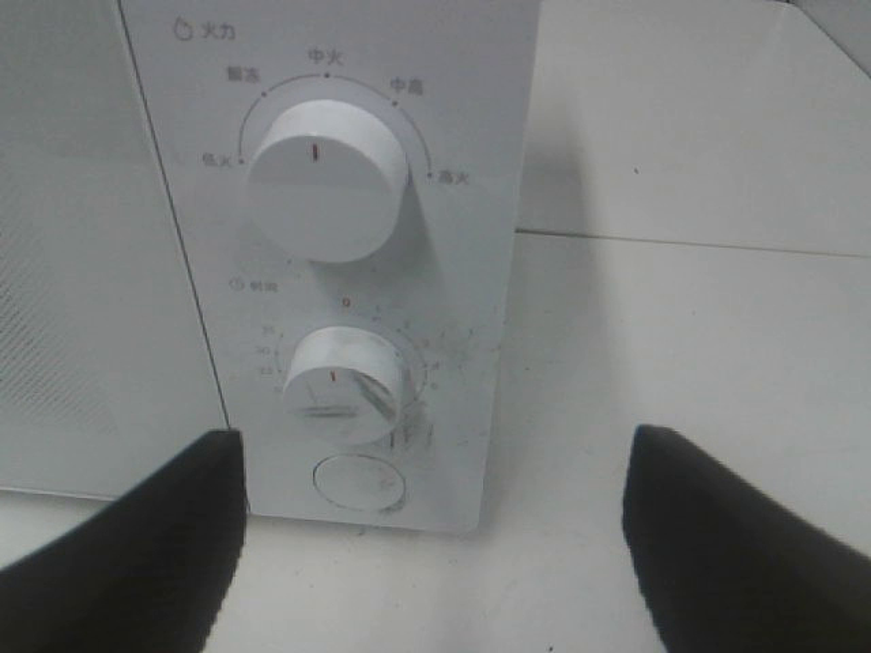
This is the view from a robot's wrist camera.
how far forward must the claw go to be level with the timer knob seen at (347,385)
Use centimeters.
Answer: Approx. 7.8cm
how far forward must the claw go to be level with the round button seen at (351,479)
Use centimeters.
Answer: Approx. 11.7cm
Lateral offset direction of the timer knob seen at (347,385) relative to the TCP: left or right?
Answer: Left
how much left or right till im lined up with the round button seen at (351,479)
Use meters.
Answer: 0.029m to the left
